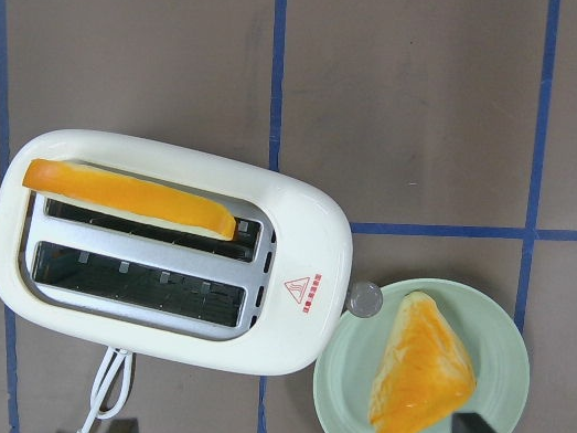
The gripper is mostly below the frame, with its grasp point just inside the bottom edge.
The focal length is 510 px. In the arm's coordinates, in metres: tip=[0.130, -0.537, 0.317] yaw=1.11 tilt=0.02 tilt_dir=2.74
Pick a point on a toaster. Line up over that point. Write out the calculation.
Toaster: at (247, 304)
Spot straight below the gripper: (274, 311)
Offset right in the image: about -0.017 m
Offset up in the image: about 0.004 m
Image right, in the arm's axes = (cos(yaw), sin(yaw)) = (cos(1.11), sin(1.11)) = (0.445, 0.896)
Image up, in the arm's axes = (-sin(yaw), cos(yaw)) = (-0.896, 0.445)
Move = offset right * image right + offset up * image up = -0.017 * (0.445, 0.896) + 0.004 * (-0.896, 0.445) = (-0.011, -0.013) m
New position = tip + move = (0.130, -0.537) + (-0.011, -0.013) = (0.119, -0.550) m
Distance to move = sqrt((-0.011)^2 + (-0.013)^2) = 0.017 m
Lined up to begin with (within 0.02 m)? 0.017 < 0.02, so yes
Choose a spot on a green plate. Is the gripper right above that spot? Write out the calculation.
Green plate: at (345, 368)
Spot straight below the gripper: (274, 311)
Offset right in the image: about 0.072 m
Offset up in the image: about -0.096 m
Image right, in the arm's axes = (cos(yaw), sin(yaw)) = (cos(1.11), sin(1.11)) = (0.445, 0.896)
Image up, in the arm's axes = (-sin(yaw), cos(yaw)) = (-0.896, 0.445)
Move = offset right * image right + offset up * image up = 0.072 * (0.445, 0.896) + (-0.096) * (-0.896, 0.445) = (0.118, 0.022) m
New position = tip + move = (0.130, -0.537) + (0.118, 0.022) = (0.248, -0.515) m
Distance to move = sqrt(0.118^2 + 0.022^2) = 0.120 m
Lined up (within 0.02 m)? 0.120 >= 0.02, so no
